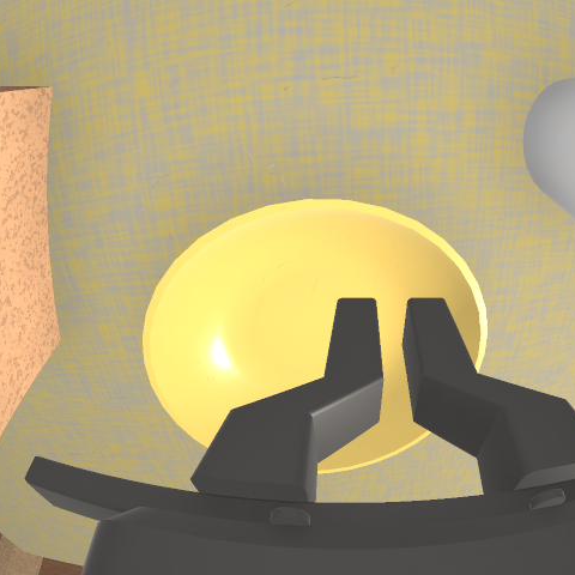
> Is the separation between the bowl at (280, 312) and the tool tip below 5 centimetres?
no
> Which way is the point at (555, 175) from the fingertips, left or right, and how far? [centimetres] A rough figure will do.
7 centimetres right, roughly.
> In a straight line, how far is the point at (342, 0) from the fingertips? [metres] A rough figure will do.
Estimated at 0.11 metres.
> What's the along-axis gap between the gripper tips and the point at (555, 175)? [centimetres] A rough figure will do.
It's 6 centimetres.
